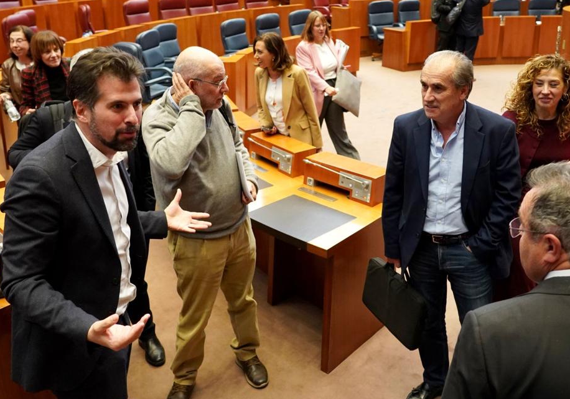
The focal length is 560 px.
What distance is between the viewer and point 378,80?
811cm

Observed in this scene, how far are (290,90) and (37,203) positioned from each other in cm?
245

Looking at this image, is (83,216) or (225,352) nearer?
(83,216)

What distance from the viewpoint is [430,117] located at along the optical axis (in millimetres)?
2045

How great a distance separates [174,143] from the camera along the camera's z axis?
1944mm

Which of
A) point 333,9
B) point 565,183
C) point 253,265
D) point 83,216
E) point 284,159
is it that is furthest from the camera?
point 333,9

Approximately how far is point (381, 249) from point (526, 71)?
1.06 m

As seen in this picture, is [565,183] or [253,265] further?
[253,265]

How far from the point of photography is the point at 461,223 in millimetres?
2063

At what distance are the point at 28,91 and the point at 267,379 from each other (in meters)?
2.34

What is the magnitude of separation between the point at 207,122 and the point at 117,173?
0.54m

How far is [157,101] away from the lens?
2176mm

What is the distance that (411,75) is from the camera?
8450mm

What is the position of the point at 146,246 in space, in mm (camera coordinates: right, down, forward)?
(-434, 148, 1757)

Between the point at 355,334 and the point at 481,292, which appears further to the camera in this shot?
the point at 355,334

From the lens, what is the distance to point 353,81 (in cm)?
464

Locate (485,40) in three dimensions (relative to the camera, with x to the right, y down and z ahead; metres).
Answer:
(3.22, -2.55, 8.87)

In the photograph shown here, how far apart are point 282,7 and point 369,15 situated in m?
1.54

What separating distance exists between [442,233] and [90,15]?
7.00 meters

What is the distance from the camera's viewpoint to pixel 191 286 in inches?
89.0

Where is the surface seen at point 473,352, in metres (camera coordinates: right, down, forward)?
(0.37, 0.30, 1.10)

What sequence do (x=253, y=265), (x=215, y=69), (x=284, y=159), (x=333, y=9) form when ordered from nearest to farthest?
1. (x=215, y=69)
2. (x=253, y=265)
3. (x=284, y=159)
4. (x=333, y=9)

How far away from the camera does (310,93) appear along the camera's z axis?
3695 millimetres
